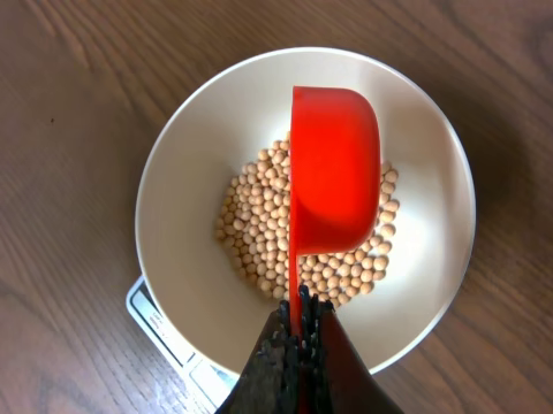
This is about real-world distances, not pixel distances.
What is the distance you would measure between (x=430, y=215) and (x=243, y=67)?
12.8 cm

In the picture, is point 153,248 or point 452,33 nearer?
point 153,248

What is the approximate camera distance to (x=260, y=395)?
63 mm

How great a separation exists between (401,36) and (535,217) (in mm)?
165

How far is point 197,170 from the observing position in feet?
0.749

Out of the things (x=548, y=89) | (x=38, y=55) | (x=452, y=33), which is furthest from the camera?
(x=38, y=55)

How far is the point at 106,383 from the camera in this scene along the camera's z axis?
1.003ft

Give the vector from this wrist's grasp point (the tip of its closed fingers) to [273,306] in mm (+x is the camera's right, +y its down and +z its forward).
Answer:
(-5, 26, 134)

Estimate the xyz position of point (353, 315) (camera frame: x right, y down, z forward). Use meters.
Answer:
(0.044, 0.062, 0.213)

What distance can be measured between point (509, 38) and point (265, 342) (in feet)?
0.961

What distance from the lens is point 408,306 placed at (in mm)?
180

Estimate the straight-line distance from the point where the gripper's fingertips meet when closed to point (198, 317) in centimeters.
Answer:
11.5

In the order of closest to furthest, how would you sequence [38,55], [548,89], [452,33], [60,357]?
[548,89], [452,33], [60,357], [38,55]

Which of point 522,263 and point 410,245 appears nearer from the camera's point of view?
point 410,245

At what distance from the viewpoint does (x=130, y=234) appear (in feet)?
1.052

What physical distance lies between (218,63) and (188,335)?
232 millimetres

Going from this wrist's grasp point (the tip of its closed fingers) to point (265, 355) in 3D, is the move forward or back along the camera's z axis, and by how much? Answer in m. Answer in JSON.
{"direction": "back", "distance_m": 0.020}

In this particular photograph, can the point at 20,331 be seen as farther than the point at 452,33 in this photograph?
Yes

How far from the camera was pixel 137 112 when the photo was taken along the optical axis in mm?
338

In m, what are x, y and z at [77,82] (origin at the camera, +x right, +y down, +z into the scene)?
(-0.189, -0.119, 0.361)

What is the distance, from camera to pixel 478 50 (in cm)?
26.7

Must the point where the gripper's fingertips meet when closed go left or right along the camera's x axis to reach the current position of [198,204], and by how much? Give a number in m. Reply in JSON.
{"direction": "left", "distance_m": 0.052}

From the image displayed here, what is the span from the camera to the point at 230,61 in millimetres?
320

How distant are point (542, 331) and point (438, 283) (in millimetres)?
122

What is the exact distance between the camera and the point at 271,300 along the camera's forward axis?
231 mm

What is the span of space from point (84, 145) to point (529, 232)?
367mm

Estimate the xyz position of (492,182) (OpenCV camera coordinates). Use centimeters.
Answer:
(14.9, -1.7, 25.1)
